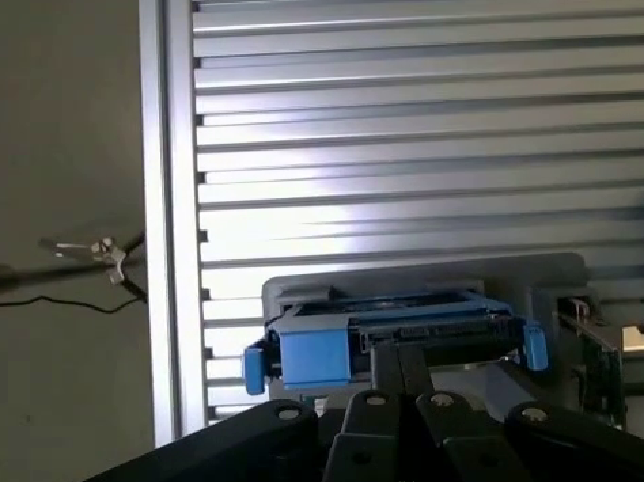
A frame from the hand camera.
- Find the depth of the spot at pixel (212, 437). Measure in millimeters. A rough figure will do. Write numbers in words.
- ninety-eight millimetres
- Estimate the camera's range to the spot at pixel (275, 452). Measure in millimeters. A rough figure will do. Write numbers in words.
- one hundred millimetres
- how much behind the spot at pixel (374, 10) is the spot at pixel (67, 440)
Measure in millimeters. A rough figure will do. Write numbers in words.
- nine hundred eleven millimetres
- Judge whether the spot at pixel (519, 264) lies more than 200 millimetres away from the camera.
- yes
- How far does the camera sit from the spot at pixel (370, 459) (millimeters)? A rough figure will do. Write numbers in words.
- eighty-seven millimetres
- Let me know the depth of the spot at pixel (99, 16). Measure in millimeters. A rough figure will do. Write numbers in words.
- one thousand two hundred eighty-seven millimetres
